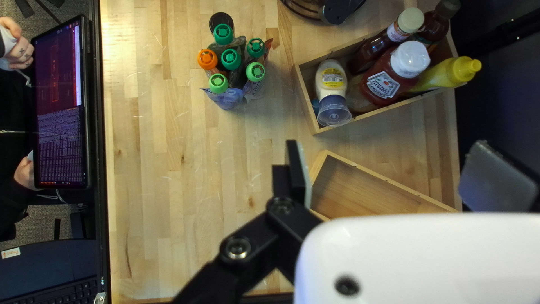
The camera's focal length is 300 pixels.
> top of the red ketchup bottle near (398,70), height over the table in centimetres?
about 20.3 centimetres
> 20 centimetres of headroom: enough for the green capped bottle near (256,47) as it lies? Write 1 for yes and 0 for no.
1
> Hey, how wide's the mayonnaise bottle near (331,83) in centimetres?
about 5.4 centimetres
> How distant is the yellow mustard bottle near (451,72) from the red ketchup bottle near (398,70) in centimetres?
about 8.6 centimetres
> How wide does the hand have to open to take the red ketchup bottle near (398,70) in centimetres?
about 7.1 centimetres
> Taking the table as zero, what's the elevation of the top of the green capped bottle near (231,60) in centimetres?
about 16.2 centimetres
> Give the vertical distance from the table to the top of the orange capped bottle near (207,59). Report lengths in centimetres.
about 15.9 centimetres
